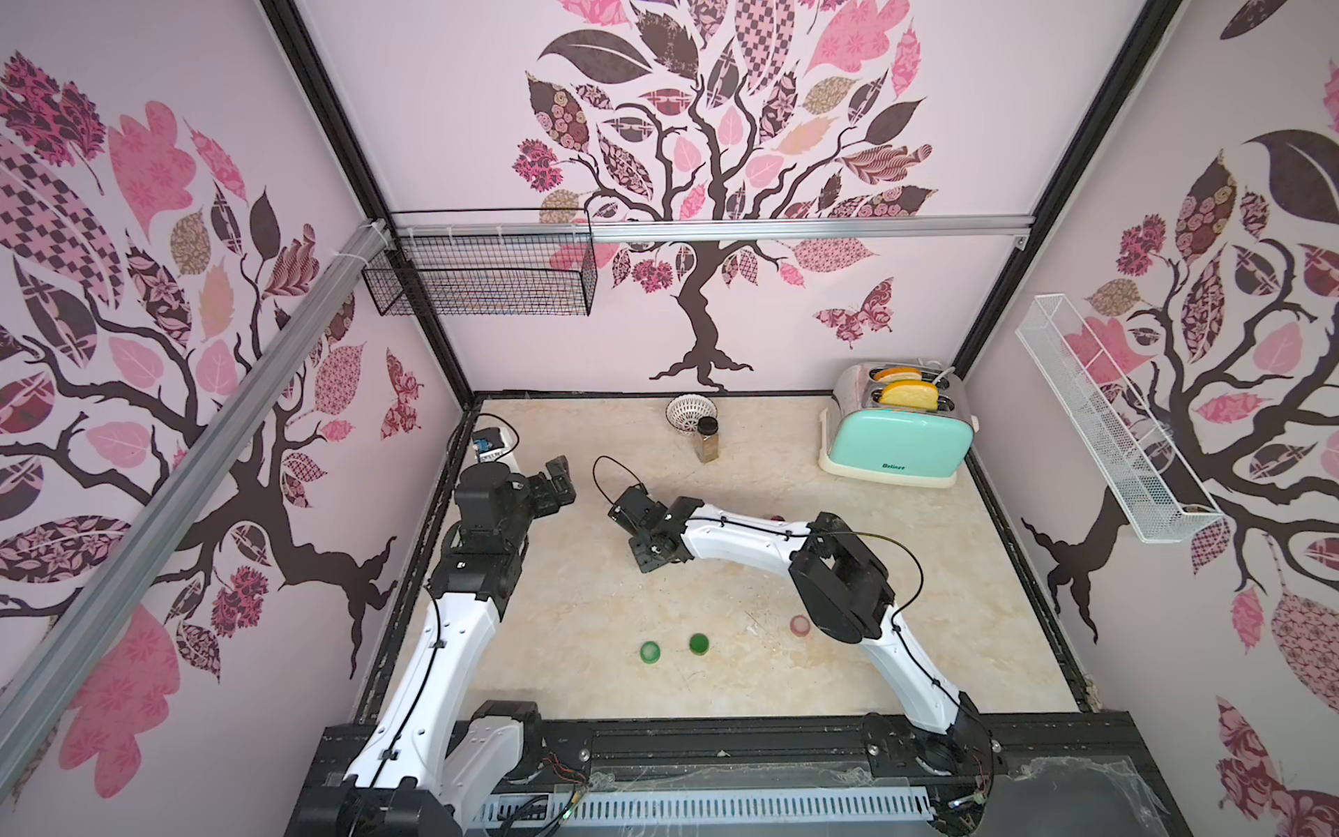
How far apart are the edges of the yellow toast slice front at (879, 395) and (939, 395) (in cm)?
10.7
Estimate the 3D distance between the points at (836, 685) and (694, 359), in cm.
73.9
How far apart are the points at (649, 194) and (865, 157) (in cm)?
37.7
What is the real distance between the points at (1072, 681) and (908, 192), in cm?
88.9
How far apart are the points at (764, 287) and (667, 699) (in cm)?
80.1
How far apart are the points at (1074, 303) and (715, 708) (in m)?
0.913
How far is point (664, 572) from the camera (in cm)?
94.7
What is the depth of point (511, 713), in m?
0.658
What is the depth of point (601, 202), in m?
0.921
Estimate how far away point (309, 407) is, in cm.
76.2
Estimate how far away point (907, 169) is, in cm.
88.3
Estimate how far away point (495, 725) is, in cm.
62.9
